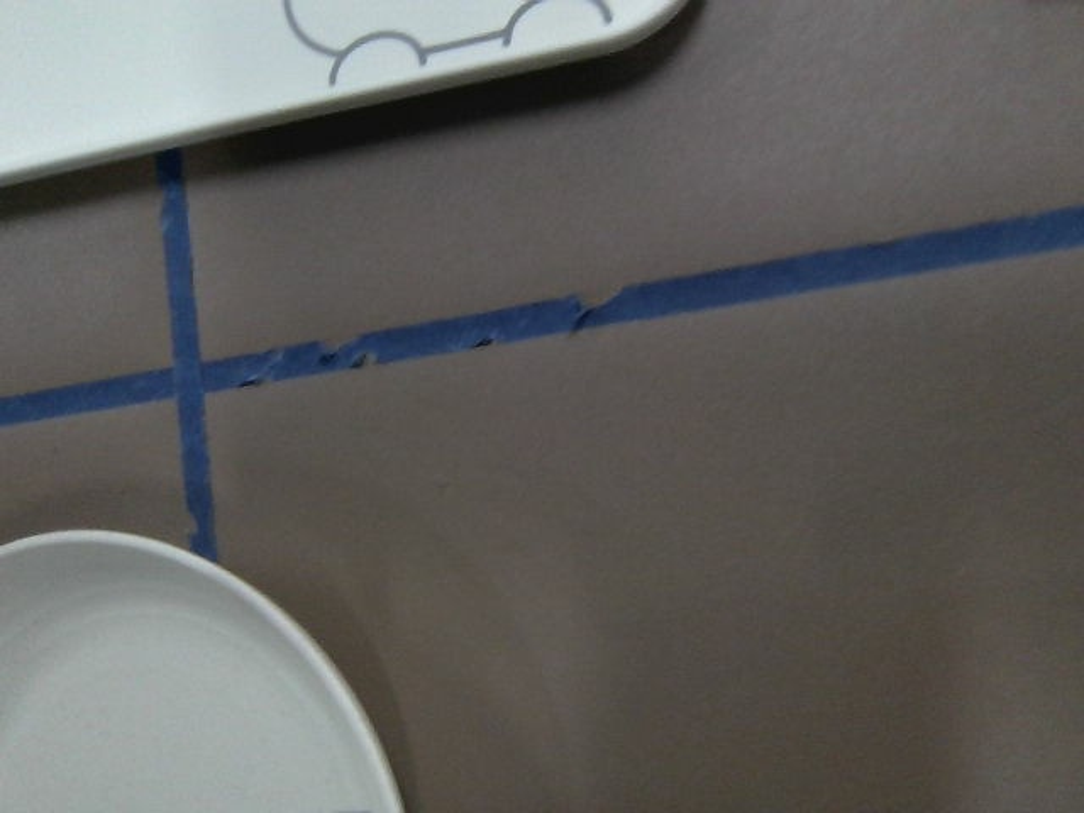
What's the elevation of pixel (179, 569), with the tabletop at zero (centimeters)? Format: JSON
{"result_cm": 1.5}
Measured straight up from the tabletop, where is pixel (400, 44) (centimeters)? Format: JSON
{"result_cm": 0.0}
